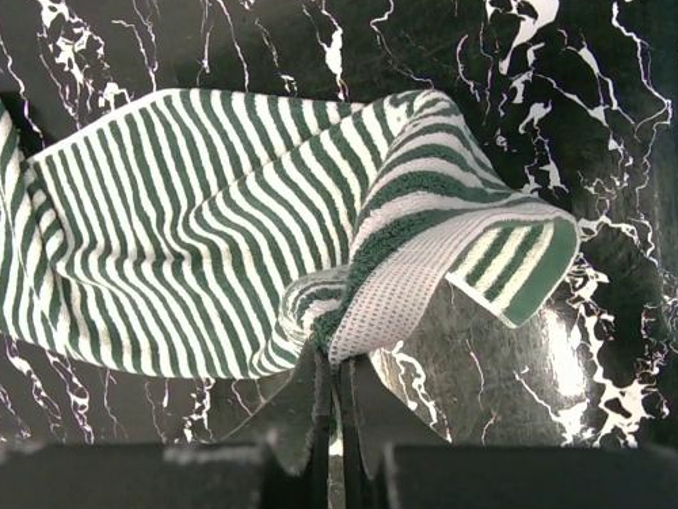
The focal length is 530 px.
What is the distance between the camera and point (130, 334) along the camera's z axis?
0.45 m

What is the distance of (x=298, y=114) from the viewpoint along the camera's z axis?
37.1cm

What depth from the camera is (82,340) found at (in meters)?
0.46

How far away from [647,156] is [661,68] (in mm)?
48

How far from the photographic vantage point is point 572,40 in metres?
0.31

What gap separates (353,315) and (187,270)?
302mm

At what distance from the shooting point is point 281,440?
0.08 m

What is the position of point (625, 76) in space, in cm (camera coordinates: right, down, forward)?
(16.4, -10.1, 30.5)

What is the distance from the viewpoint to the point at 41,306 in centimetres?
45.8

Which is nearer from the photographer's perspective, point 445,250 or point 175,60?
point 445,250

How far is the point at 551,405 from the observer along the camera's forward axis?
1.164 ft

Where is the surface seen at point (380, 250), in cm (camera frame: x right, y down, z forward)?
(1.2, -0.1, 16.1)

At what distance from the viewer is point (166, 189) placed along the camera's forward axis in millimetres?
419

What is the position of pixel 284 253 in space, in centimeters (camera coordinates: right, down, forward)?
(-4.0, -0.1, 39.1)

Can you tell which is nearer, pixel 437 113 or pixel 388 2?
pixel 437 113

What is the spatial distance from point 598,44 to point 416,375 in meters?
0.24

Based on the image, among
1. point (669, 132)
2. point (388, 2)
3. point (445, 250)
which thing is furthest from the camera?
point (388, 2)

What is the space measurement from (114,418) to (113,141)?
0.848ft

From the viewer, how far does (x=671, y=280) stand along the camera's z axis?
31.5cm

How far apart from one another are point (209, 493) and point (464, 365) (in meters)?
0.35

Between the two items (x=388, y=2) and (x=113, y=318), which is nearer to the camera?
(x=388, y=2)

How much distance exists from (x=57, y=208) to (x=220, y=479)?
0.49 metres

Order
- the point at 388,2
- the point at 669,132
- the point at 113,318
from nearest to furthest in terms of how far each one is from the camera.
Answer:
the point at 669,132 → the point at 388,2 → the point at 113,318
